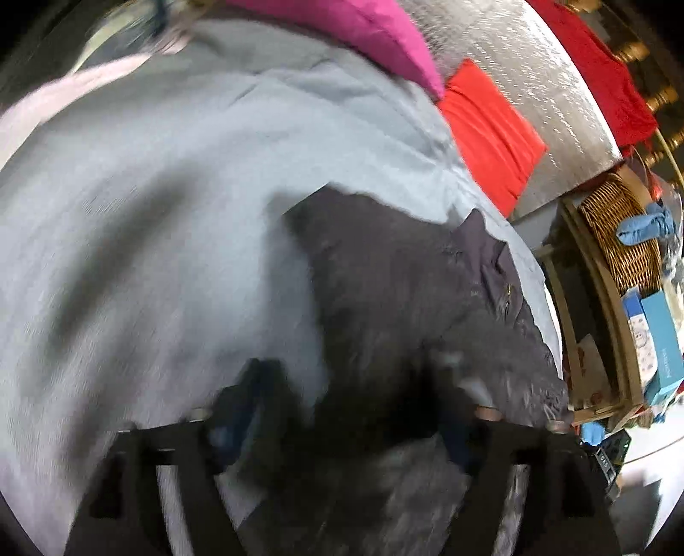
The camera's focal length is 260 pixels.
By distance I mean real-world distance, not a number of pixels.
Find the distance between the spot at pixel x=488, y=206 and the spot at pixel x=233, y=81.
55.3 centimeters.
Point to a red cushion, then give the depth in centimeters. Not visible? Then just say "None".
x=492, y=133, 54.6 centimeters
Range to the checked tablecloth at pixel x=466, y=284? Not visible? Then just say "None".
None
